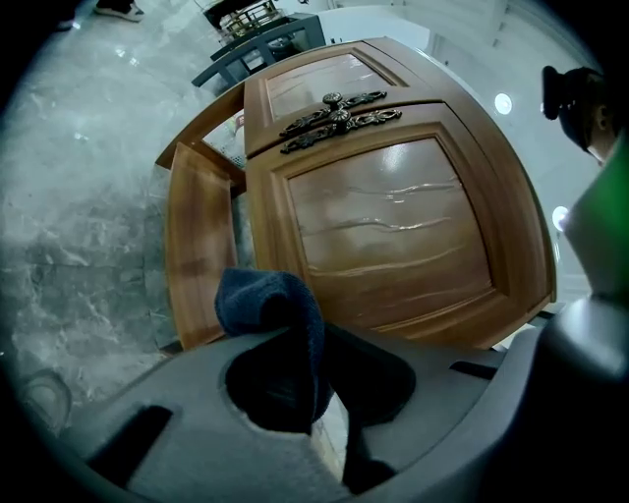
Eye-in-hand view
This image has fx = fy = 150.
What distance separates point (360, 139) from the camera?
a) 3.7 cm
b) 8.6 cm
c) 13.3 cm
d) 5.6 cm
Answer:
c)
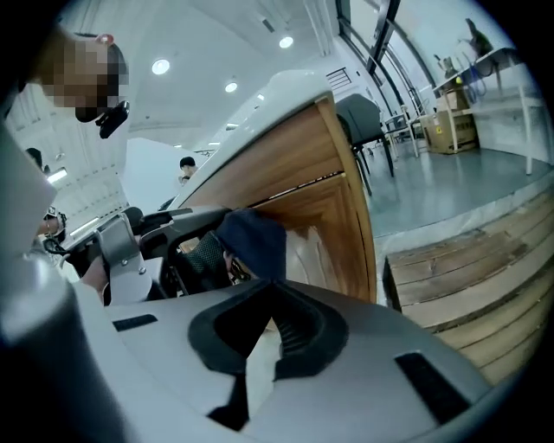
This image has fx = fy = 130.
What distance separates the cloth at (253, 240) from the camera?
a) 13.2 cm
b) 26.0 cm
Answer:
a)
